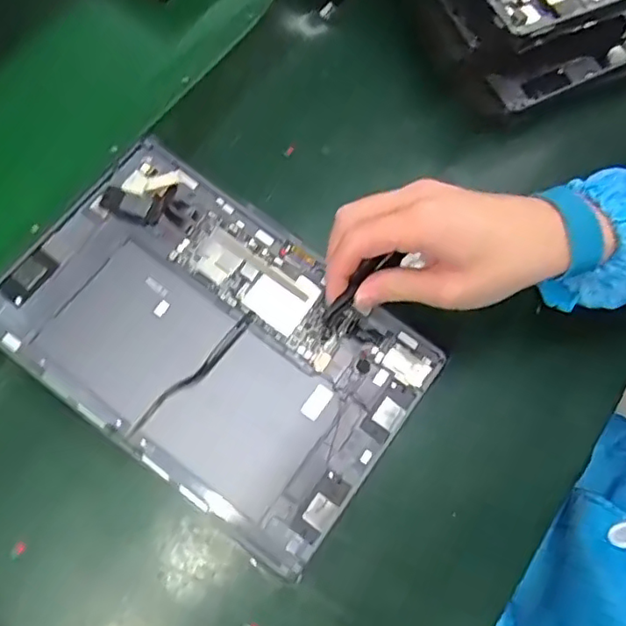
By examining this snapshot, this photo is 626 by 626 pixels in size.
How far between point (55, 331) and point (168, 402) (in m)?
0.084

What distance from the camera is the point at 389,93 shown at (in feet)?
1.571

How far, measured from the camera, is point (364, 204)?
348 mm

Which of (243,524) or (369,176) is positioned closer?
(243,524)

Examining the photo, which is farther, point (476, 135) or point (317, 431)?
point (476, 135)

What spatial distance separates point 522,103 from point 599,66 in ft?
0.280

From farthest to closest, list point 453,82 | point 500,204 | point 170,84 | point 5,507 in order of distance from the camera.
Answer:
point 170,84, point 453,82, point 5,507, point 500,204

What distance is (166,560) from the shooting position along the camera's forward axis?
0.365 meters

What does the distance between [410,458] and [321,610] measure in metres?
0.117

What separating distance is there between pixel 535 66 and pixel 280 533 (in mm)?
394

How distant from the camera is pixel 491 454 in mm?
450

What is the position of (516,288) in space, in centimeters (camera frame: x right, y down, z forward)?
(11.3, -1.4, 33.7)

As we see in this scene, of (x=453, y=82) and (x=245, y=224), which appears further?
(x=453, y=82)

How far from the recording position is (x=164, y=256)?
39.8 cm

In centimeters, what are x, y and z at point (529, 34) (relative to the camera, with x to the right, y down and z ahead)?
(14.5, -18.7, 40.8)

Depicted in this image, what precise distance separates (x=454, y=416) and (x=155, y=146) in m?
0.291

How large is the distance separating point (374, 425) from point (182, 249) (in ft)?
0.551

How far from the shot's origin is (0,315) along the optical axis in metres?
0.375

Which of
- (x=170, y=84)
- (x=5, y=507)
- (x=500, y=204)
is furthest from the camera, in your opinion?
(x=170, y=84)

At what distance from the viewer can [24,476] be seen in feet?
1.225

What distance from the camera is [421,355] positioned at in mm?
393

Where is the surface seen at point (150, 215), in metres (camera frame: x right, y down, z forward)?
(-0.107, -0.064, 0.400)

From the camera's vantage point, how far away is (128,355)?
0.379 metres
